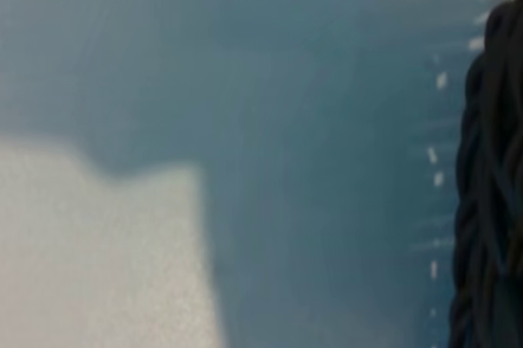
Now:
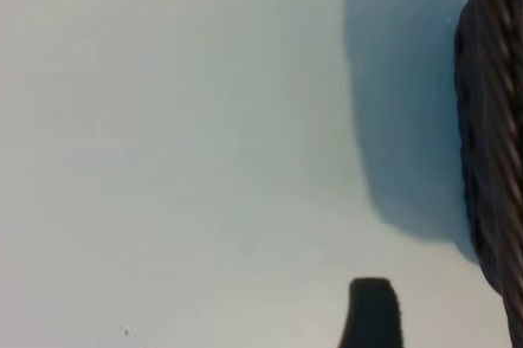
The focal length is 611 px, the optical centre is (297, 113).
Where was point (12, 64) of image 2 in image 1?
out of view
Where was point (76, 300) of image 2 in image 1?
out of view
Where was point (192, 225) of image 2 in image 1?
out of view
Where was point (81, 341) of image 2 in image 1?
out of view
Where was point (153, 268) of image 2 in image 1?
out of view
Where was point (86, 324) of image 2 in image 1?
out of view
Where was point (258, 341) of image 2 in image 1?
out of view
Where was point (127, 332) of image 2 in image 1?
out of view
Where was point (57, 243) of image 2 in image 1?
out of view
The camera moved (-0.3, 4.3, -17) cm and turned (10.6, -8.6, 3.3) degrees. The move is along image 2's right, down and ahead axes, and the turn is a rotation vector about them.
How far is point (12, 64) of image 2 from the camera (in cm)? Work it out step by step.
Match in image 1: out of view, so can't triangulate
Depth by eye ≈ 30.4 cm
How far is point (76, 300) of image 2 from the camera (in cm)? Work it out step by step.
Match in image 1: out of view, so can't triangulate
Depth by eye ≈ 31.1 cm
